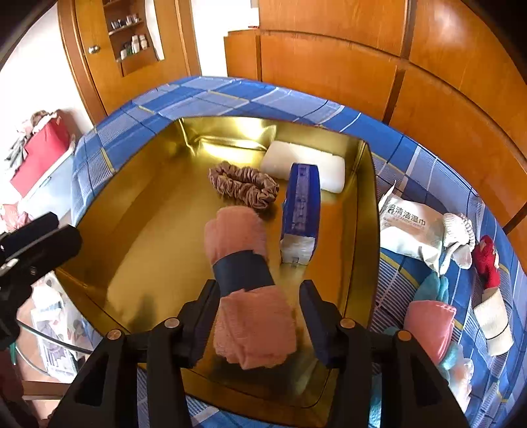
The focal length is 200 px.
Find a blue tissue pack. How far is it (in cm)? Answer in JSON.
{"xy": [300, 216], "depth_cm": 14.0}
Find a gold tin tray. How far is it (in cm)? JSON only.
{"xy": [141, 262], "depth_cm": 18.7}
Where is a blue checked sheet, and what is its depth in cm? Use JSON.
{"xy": [423, 178], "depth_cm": 23.7}
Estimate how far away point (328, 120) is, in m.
0.315
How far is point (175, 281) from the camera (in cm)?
17.6
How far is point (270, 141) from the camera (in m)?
0.253
